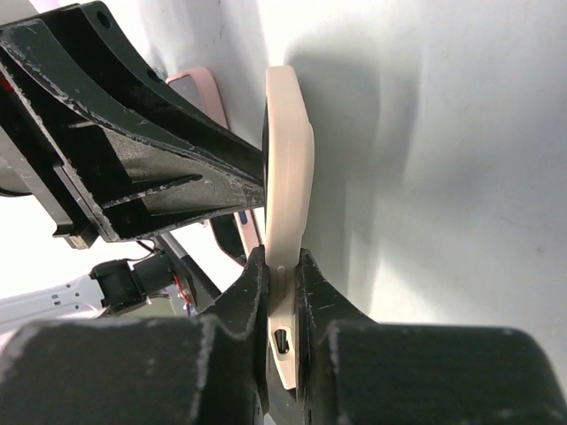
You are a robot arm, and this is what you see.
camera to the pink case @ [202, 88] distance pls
It's about 8.3 inches away.

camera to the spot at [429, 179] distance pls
It's about 4.5 inches away.

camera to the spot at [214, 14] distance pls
It's about 7.4 inches away.

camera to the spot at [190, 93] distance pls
It's about 8.9 inches away.

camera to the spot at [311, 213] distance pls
It's about 7.3 inches away.

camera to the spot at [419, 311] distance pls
It's about 5.6 inches away.

